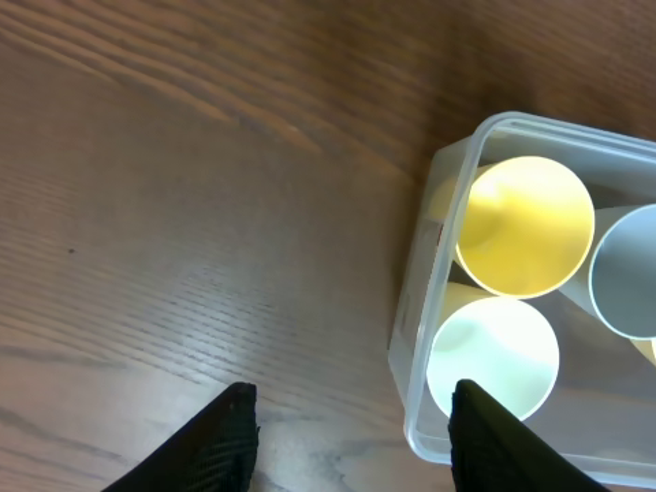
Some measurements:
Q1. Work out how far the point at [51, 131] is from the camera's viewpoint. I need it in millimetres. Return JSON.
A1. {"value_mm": 285}

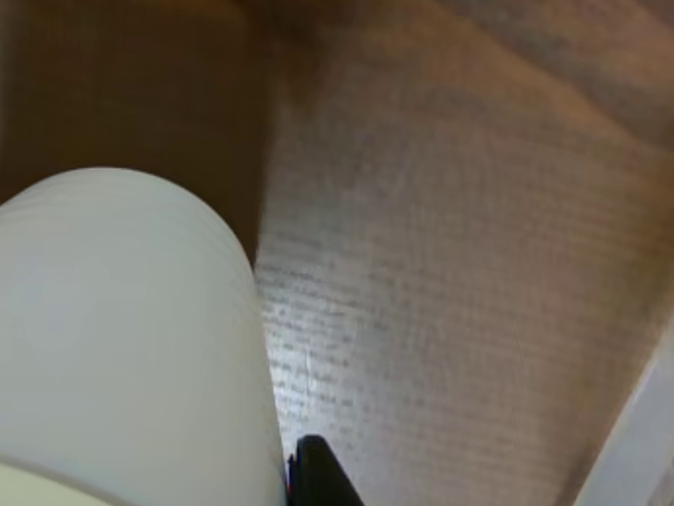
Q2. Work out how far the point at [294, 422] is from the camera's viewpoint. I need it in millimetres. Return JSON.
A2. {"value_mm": 161}

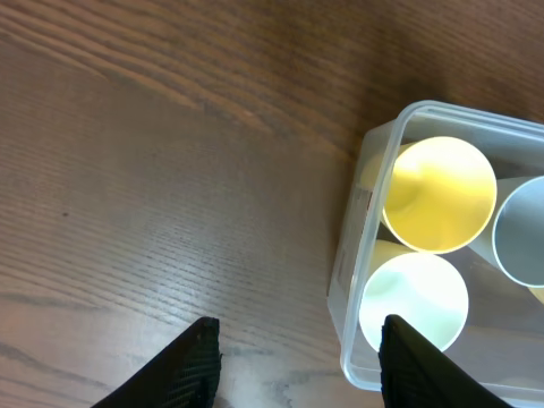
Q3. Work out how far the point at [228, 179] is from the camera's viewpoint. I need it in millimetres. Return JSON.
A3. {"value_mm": 306}

